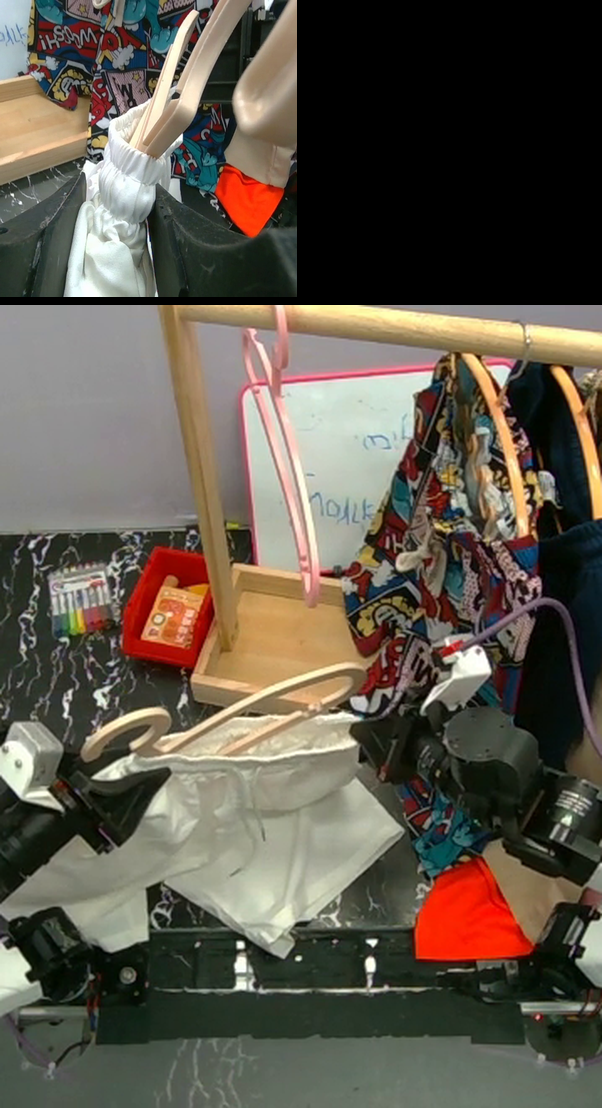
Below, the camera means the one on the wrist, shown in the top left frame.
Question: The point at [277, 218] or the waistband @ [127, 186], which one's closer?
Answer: The waistband @ [127, 186]

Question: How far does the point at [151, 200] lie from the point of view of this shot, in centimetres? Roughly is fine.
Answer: Around 10cm

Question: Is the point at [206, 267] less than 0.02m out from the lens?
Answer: No

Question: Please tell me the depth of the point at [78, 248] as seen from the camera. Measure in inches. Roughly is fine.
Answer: Around 4in

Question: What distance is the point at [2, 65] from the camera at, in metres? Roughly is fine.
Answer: Around 0.60m

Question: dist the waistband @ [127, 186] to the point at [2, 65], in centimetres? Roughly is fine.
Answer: Around 64cm

